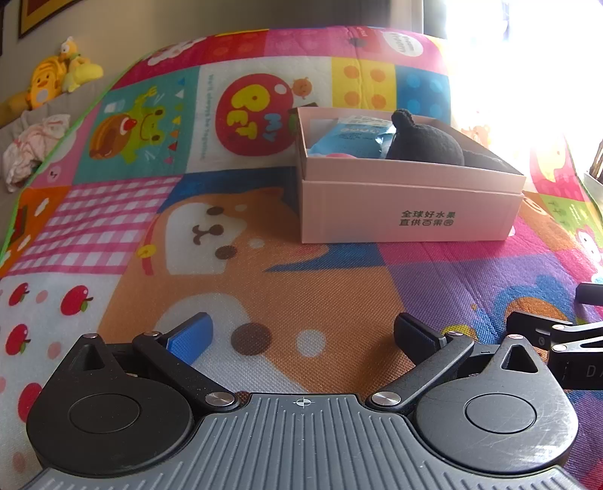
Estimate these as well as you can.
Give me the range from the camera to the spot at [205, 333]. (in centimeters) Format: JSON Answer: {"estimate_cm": 13}
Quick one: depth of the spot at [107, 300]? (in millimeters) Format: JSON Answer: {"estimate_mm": 165}
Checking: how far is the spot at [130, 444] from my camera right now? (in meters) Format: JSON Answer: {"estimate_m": 0.04}
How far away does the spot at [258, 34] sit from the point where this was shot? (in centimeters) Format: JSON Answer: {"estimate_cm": 36}
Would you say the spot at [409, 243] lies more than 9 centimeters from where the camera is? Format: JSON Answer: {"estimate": true}
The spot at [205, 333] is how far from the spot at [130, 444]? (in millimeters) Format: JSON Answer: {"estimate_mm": 96}
